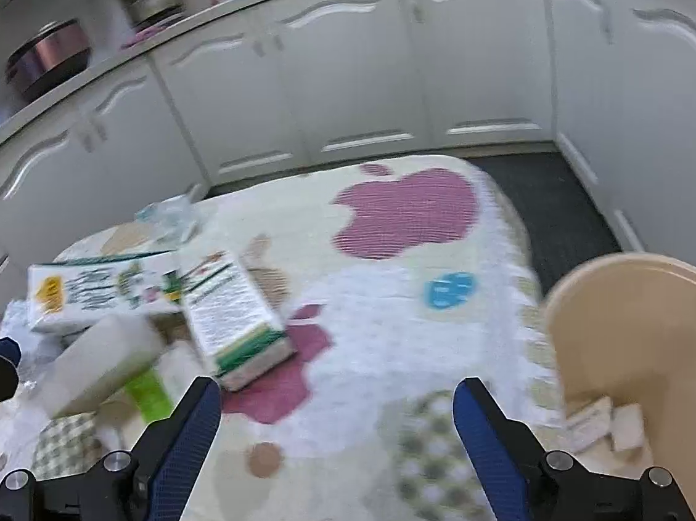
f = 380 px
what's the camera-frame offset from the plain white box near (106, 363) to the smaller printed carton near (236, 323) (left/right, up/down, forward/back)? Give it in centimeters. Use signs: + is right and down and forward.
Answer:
[+7.8, -2.4, +2.7]
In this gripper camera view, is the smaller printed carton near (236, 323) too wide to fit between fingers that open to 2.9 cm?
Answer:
Yes.
